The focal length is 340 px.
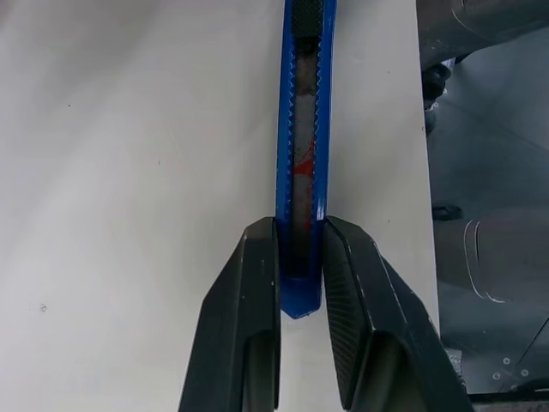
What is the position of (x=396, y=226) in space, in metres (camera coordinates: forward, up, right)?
(0.104, -0.006, 0.038)

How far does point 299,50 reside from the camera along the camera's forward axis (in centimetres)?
10.1

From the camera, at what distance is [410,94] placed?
0.109 metres

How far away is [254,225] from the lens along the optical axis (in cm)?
8.8

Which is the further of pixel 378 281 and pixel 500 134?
pixel 500 134

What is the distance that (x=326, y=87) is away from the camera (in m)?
0.098

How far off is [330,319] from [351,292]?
20mm

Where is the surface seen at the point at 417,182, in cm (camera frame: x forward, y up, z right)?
(10.6, 0.8, 4.5)

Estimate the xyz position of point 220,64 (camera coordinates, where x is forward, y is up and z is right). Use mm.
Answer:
(118, 50, -19)

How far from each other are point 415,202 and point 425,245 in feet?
0.046

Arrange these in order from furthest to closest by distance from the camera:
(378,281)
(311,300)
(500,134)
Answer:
(500,134) > (311,300) > (378,281)

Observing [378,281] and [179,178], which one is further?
[179,178]

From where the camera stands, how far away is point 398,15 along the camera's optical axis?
0.112 m

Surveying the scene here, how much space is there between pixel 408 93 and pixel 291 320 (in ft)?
0.267

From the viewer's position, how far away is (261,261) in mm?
72

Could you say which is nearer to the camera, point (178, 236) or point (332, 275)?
point (332, 275)

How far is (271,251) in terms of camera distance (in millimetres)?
74

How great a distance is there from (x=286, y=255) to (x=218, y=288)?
0.030 meters

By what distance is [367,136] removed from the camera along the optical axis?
10.6 centimetres

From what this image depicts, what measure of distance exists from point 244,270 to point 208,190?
0.053 m

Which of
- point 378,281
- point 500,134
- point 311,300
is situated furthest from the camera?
point 500,134

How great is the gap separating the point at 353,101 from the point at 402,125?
18 millimetres

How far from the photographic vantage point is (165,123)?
0.407ft
